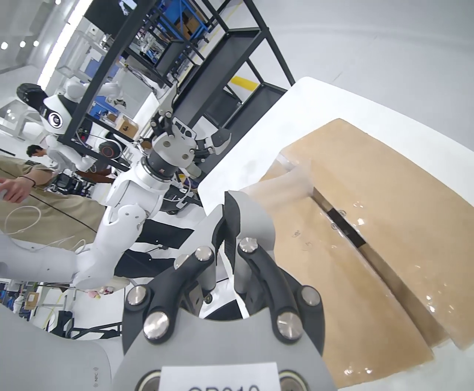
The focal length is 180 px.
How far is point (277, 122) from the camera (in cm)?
59.8
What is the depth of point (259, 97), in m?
1.03
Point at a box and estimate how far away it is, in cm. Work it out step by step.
Pixel: (126, 125)
Endpoints: (118, 121), (136, 133)
Size in pixels = √((136 − 118)² + (133 − 121)²) = 22 px
Real size ≈ 19.0 cm
Distance from the camera = focal length × real size ÷ size in pixels = 180 × 19.0 ÷ 22 = 155.5 cm
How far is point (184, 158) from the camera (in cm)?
33.6
